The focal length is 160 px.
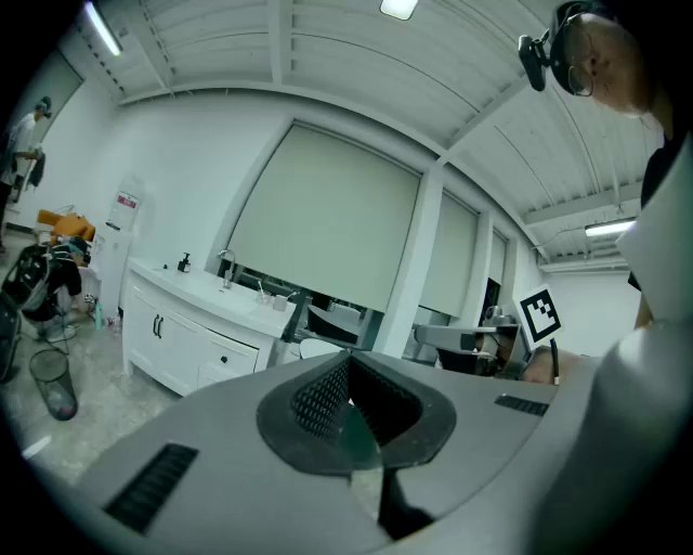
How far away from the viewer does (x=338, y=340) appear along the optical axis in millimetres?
1948

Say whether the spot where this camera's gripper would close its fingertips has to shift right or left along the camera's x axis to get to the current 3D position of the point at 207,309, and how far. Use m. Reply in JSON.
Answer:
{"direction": "left", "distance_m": 0.651}

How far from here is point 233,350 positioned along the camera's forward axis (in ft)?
2.17

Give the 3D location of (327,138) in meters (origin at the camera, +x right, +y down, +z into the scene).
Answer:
(-0.218, -1.486, 1.458)

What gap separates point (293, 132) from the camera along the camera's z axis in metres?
1.38

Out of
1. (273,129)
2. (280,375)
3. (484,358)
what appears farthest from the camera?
(273,129)

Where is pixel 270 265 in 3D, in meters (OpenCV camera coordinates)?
(-0.664, -0.090, 1.322)

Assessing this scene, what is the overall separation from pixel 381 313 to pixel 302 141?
208.0 centimetres

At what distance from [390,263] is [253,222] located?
1.32 m

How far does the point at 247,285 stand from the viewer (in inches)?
71.24

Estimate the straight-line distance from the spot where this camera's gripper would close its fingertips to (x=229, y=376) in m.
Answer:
0.94

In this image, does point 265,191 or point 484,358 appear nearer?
point 484,358

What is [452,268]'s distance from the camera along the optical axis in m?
1.75

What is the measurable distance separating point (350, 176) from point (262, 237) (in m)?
1.04

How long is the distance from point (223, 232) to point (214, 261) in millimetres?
256

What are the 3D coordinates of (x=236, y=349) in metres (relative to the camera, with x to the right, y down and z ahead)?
(-0.540, 0.360, 0.666)

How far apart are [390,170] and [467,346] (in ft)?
6.32

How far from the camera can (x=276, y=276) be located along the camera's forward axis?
4.366 feet

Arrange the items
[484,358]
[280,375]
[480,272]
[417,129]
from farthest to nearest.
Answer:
1. [480,272]
2. [417,129]
3. [484,358]
4. [280,375]

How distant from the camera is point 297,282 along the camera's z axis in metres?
1.37

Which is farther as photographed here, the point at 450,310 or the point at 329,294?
the point at 450,310

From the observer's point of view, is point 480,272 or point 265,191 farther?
point 480,272

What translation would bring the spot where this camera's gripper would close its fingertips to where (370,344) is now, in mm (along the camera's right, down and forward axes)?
(259, 742, 1690)

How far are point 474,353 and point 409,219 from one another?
169.5 cm

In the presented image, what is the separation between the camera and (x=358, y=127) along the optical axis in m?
1.35

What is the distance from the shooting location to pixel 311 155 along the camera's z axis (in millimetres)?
1419

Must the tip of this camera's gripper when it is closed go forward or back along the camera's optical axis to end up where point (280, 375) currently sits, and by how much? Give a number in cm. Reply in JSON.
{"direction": "back", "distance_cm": 3.7}
